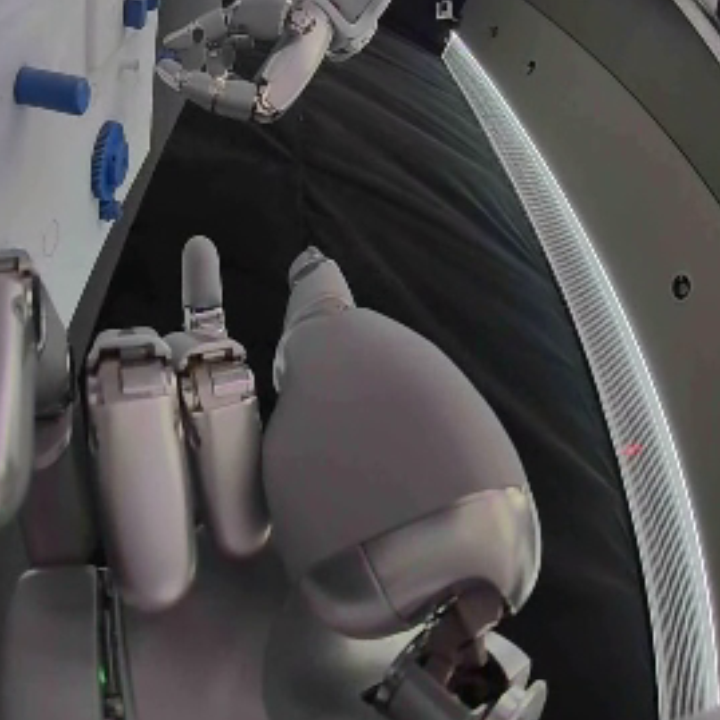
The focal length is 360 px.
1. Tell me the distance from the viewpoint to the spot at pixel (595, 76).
roughly 1.43 m
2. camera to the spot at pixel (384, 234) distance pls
roughly 1.07 m
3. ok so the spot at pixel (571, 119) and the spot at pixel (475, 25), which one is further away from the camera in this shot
the spot at pixel (475, 25)
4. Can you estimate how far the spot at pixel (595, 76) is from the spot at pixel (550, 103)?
roughly 0.33 m
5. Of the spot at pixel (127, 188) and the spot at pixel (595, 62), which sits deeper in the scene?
the spot at pixel (595, 62)
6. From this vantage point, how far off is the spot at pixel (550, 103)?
roughly 1.73 m
